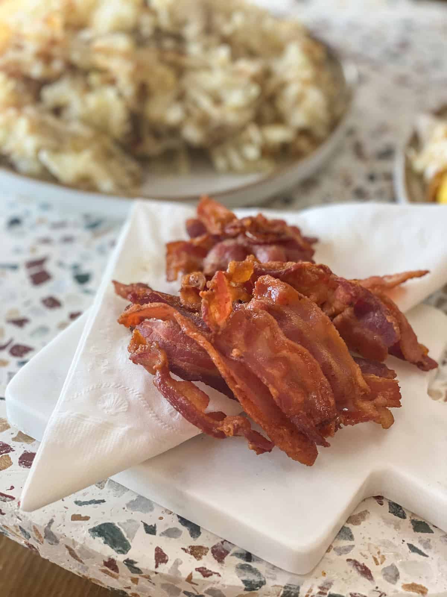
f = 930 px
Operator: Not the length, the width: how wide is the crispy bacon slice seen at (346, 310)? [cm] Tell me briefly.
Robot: Approximately 2.6 cm.
